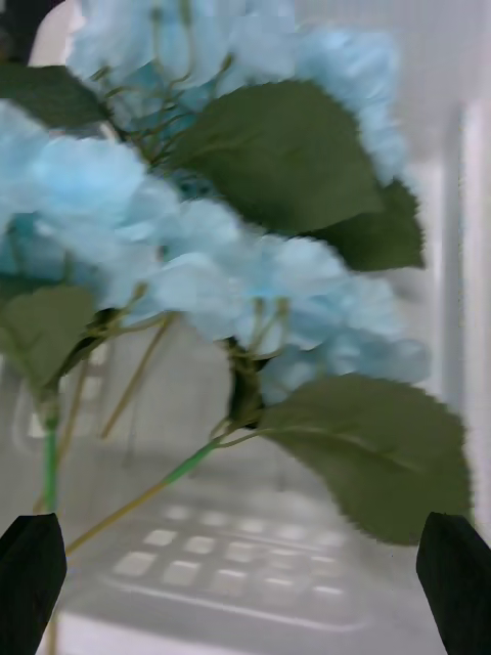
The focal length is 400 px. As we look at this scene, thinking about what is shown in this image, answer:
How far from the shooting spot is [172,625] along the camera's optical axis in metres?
0.159

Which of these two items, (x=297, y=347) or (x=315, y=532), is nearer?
(x=297, y=347)

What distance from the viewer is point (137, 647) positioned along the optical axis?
152 millimetres

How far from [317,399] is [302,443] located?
0.022 m

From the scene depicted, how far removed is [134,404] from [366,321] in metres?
0.177

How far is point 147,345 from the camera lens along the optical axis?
0.302 meters

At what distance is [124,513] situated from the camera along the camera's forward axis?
26.6cm

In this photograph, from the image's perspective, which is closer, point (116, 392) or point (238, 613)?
point (238, 613)

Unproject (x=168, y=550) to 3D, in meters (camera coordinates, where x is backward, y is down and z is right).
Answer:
(-0.224, 0.125, -0.042)

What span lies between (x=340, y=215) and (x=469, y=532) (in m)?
0.165

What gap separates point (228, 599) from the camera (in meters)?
0.181

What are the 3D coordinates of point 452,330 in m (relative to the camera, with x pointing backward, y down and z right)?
(-0.262, 0.002, 0.138)

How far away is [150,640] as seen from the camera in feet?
0.501

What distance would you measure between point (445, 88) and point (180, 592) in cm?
35.4

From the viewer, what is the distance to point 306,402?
190mm

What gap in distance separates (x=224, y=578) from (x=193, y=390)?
125mm

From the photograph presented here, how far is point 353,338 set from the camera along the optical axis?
0.207m

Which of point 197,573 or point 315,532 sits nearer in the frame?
point 197,573

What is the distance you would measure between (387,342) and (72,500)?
224 mm

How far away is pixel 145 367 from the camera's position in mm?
297

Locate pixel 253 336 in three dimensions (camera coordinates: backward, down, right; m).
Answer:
(-0.199, 0.004, 0.005)

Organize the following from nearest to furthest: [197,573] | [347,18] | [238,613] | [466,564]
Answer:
[466,564] < [238,613] < [197,573] < [347,18]

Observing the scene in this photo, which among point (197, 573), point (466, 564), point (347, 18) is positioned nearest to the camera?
point (466, 564)
